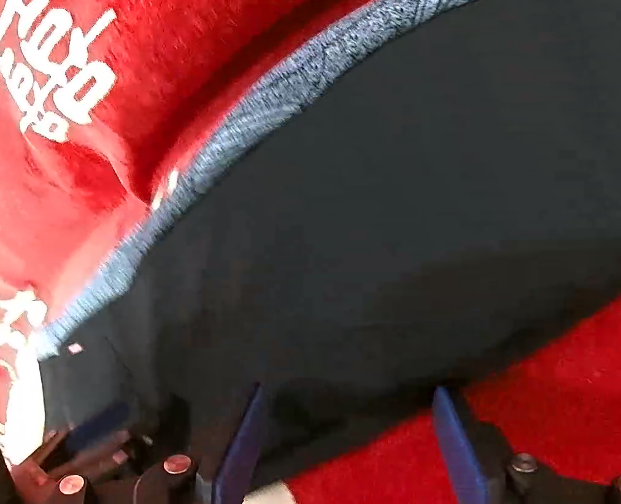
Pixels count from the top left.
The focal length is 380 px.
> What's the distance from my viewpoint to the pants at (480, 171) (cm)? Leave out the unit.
12.7
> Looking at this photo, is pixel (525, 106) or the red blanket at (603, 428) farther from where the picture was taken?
pixel (525, 106)
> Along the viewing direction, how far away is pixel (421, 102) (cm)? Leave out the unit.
14.0
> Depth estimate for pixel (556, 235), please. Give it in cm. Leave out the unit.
11.1
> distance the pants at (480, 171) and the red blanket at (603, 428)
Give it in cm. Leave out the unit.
10.7
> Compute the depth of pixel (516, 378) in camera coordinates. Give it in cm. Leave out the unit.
11.5
